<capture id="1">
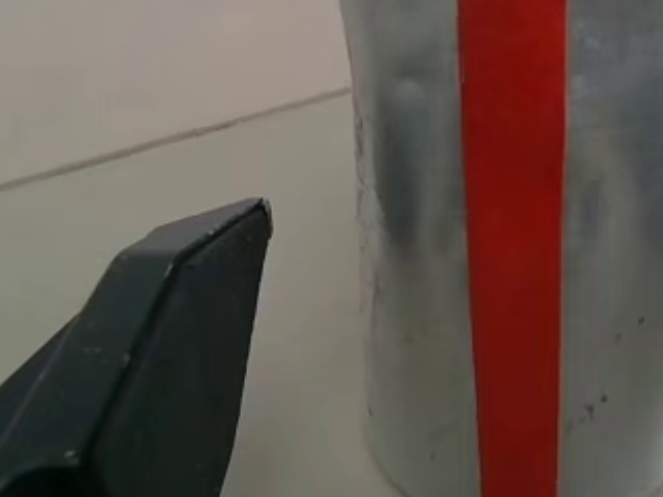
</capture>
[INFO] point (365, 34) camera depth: 8.5 centimetres.
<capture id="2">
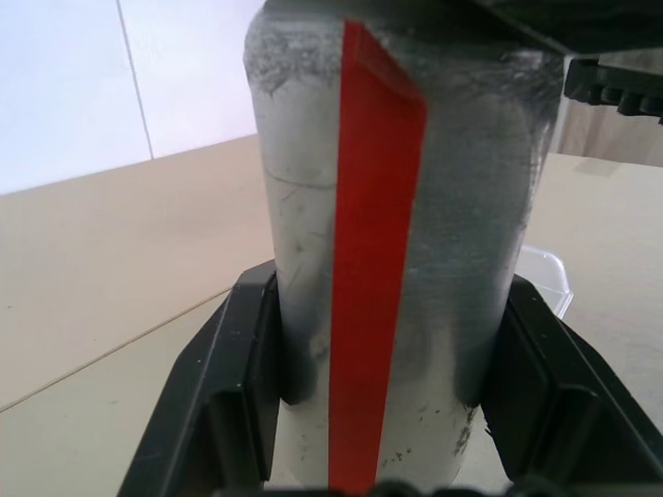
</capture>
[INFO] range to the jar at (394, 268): 5.7 centimetres.
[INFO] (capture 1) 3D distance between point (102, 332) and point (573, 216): 4.9 centimetres.
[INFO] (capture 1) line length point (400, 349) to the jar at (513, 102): 4.1 centimetres.
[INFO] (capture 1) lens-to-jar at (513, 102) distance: 7.9 centimetres.
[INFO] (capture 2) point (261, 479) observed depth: 6.7 centimetres.
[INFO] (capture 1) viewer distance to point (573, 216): 8.6 centimetres.
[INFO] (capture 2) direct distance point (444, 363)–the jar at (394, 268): 2.1 centimetres.
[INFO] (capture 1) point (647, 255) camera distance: 9.2 centimetres.
